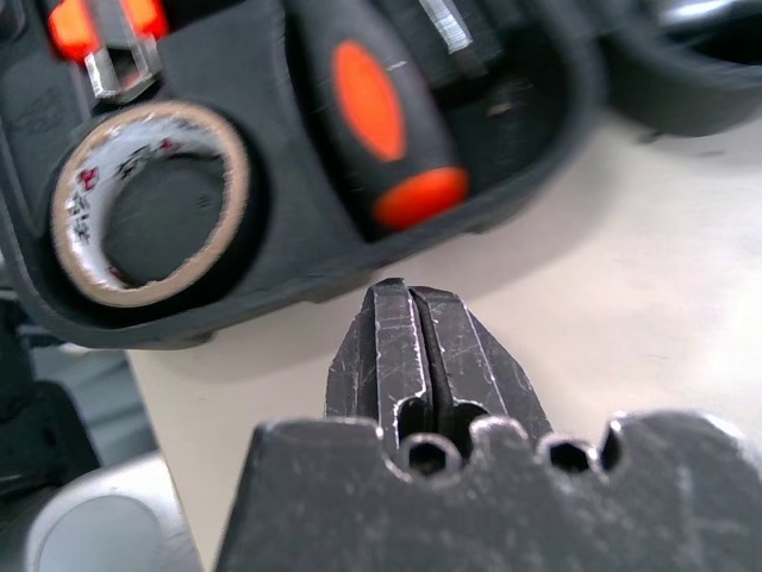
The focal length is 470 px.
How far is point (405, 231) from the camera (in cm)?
10.7
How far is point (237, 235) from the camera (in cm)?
11.1
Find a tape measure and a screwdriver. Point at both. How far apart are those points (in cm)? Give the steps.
Tape measure: pixel (151, 131), depth ~ 12.5 cm
Screwdriver: pixel (385, 128), depth ~ 11.1 cm
Difference in the image plane ~ 6.2 cm
Depth difference = 12.5 - 11.1 = 1.4 cm
Total distance = sqrt(difference in the image plane**2 + depth difference**2) = sqrt(6.2**2 + 1.4**2) = 6.4 cm
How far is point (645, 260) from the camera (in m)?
0.119
